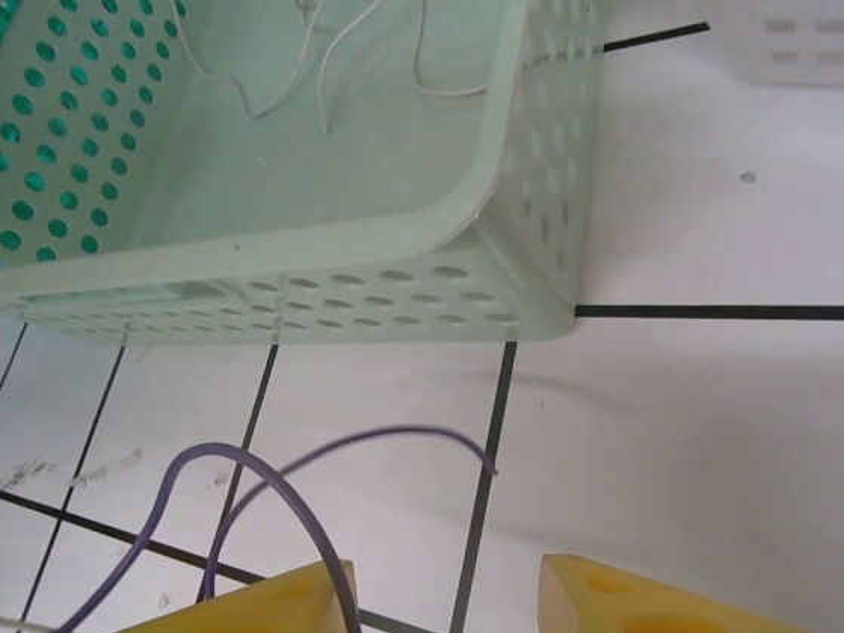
### The white basket seen at (782, 41) sits toward which compass direction, east or west, if this photo was taken with the camera level and looking south?
West.

### Which side of the light green basket seen at (184, 219) would you tap to send it away from the middle of the picture, left or right?
Right.

### If someone blew on the light green basket seen at (184, 219) from the side facing away from the middle of the photo, which way would it drift in the image, right or left?
Right.

